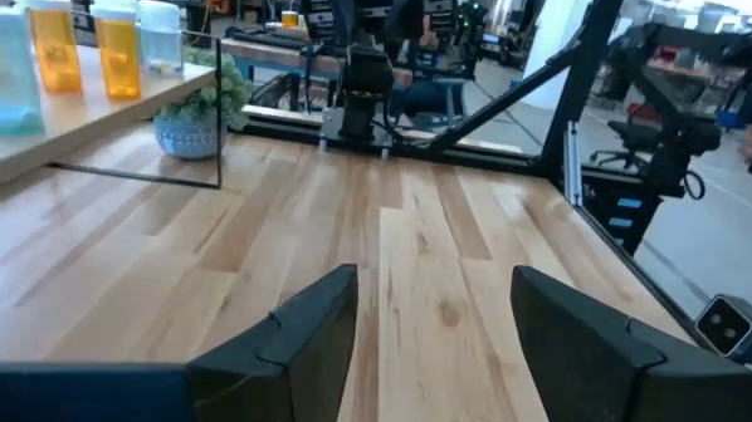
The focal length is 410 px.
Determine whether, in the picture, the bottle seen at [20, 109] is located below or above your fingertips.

Above.

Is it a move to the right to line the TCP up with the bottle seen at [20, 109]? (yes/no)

No.

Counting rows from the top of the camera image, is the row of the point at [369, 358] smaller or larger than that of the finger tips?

Larger.

